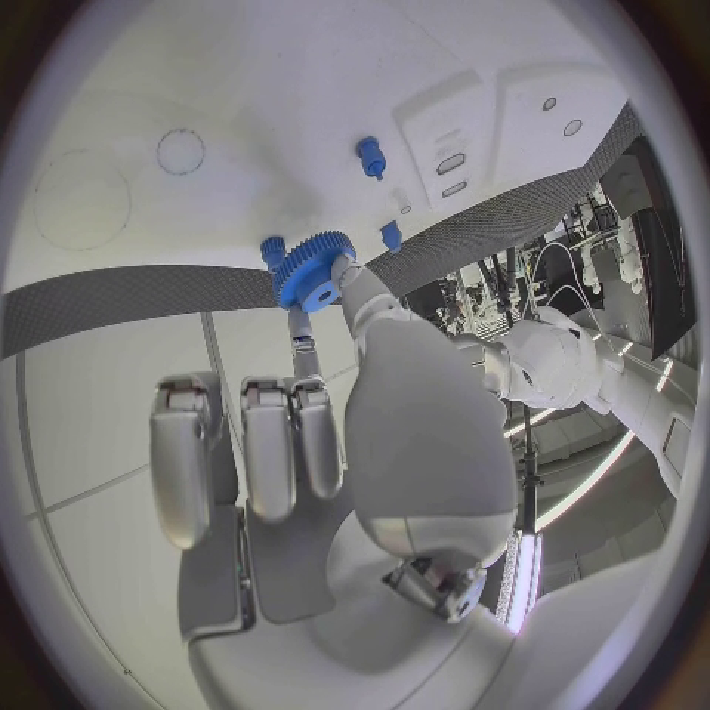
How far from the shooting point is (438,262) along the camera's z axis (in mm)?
408

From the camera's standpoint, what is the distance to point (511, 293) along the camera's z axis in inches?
21.57

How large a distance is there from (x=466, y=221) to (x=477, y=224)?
0.037 metres

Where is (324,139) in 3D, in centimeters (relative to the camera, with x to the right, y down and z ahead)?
(-1.3, -9.6, 8.6)

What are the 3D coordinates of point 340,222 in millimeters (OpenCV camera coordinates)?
(-7, -99, 171)

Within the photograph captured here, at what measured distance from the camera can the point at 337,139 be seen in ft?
0.289

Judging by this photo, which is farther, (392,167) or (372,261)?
(372,261)

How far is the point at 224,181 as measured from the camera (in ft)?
0.272

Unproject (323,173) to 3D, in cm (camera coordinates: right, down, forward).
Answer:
(-1.6, -9.5, 11.0)

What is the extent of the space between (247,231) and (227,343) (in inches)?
34.43

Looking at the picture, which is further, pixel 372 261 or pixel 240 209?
pixel 372 261

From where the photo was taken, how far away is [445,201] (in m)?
0.165

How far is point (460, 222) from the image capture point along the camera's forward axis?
0.241m

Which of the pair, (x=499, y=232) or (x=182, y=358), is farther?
(x=182, y=358)

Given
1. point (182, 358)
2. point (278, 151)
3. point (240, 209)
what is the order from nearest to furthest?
point (278, 151), point (240, 209), point (182, 358)

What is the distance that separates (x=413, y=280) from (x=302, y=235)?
1.299 feet

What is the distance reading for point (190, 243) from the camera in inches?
4.32

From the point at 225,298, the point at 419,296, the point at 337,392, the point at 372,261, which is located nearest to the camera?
the point at 225,298

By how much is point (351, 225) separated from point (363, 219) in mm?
13

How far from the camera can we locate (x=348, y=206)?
0.152 m

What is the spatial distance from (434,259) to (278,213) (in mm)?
347

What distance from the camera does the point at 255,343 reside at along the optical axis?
961 mm

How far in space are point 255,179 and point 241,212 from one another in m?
0.026
